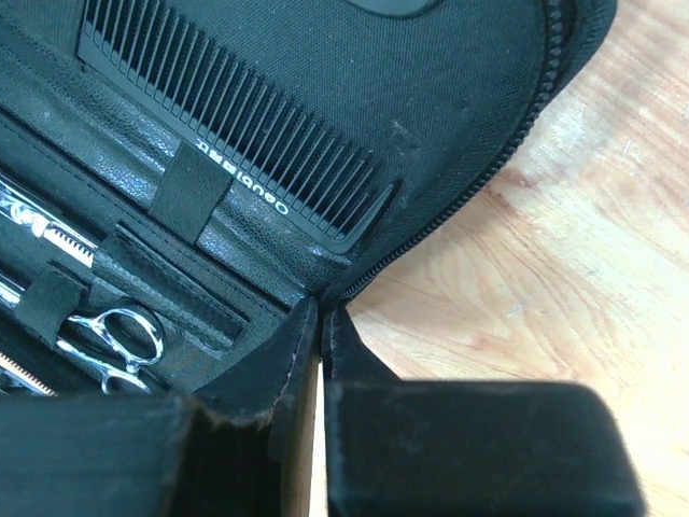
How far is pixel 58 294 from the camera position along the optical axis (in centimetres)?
16.6

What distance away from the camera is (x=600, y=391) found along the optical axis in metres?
0.143

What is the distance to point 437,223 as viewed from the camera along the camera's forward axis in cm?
12.3

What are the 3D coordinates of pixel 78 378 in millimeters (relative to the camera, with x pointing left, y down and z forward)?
(110, 50, 189)

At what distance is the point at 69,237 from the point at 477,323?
137 millimetres

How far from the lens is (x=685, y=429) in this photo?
0.466 ft

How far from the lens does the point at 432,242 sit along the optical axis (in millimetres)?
135

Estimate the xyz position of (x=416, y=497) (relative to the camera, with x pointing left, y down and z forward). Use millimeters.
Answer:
(-5, 15, 29)

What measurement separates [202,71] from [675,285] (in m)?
0.138

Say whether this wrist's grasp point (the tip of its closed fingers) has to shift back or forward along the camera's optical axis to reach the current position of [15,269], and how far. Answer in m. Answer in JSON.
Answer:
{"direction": "forward", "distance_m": 0.021}

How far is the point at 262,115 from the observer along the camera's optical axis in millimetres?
122

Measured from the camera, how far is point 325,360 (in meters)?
0.104

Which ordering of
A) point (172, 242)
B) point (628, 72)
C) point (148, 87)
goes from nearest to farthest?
point (628, 72)
point (148, 87)
point (172, 242)

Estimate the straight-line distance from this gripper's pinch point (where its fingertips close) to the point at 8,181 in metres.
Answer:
0.113

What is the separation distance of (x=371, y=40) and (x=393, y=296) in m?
0.074

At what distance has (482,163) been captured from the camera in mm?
114

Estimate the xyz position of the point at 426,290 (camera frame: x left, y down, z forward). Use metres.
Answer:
(-0.025, 0.010, 0.142)

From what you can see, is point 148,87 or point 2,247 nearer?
point 148,87

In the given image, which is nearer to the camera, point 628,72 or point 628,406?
point 628,72

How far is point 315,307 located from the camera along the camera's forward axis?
13.7 centimetres

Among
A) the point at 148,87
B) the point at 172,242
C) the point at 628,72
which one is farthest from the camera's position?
the point at 172,242

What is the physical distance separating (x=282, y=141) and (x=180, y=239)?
50mm

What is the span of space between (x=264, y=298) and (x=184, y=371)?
0.052 meters

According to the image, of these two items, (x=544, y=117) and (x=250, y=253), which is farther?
(x=250, y=253)

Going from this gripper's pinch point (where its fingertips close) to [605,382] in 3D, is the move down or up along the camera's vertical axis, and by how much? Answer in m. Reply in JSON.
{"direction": "down", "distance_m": 0.021}

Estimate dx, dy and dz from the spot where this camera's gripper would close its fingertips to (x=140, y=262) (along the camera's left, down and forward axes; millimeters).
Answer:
(61, -16, 3)

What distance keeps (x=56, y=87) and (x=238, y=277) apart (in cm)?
7.8
